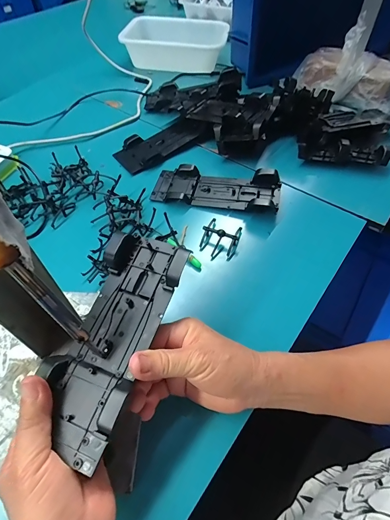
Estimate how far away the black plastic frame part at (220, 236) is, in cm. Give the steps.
Edge pixels: (199, 250), (241, 227)
Actual size ≈ 6.6 cm
Size in the image = sqrt((241 - 199)^2 + (250 - 227)^2) = 48 px
Focal length ≈ 310 px
Distance from the camera = focal length * actual size / size in the image = 310 * 6.6 / 48 = 42.6 cm
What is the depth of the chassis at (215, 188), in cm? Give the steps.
Edge pixels: (155, 183), (280, 191)
Actual size ≈ 19.2 cm
Size in the image = sqrt((280 - 155)^2 + (191 - 183)^2) = 125 px
Distance from the camera = focal length * actual size / size in the image = 310 * 19.2 / 125 = 47.6 cm
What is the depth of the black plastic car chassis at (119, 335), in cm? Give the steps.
Edge pixels: (161, 241), (64, 461)
Actual size ≈ 20.6 cm
Size in the image = sqrt((161 - 64)^2 + (461 - 241)^2) = 240 px
Distance from the camera = focal length * actual size / size in the image = 310 * 20.6 / 240 = 26.6 cm
